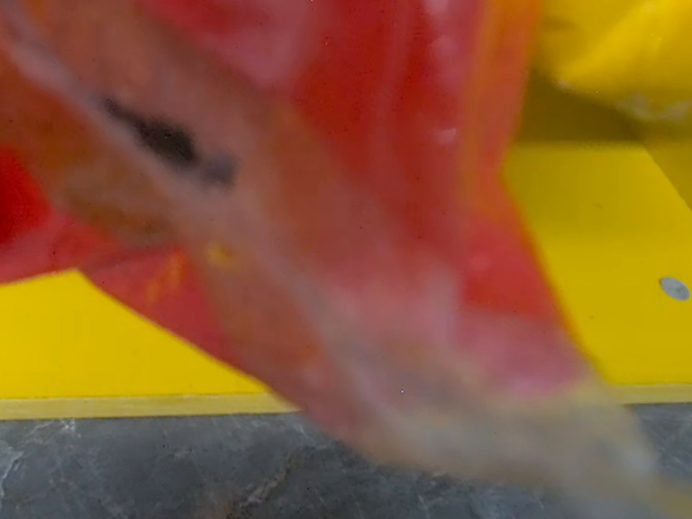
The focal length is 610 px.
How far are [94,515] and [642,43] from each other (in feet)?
0.546

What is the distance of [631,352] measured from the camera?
0.775ft

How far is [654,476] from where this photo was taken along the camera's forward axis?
0.223 metres

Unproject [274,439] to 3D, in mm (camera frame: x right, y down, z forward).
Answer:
(-24, 53, 194)

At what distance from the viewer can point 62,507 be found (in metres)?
0.163

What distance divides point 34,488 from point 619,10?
17.5 cm

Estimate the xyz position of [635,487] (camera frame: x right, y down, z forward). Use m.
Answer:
(0.085, 0.065, 0.219)

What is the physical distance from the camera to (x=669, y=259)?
0.268m

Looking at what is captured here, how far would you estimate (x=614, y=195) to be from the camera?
11.21 inches

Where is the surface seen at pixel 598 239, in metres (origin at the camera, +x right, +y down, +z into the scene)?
(0.093, -0.009, 0.267)

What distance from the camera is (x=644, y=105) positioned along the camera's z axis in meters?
0.073

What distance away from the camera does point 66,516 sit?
0.163m

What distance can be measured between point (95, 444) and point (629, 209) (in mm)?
226

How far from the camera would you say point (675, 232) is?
0.279 meters

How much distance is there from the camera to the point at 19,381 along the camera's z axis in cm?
16.9
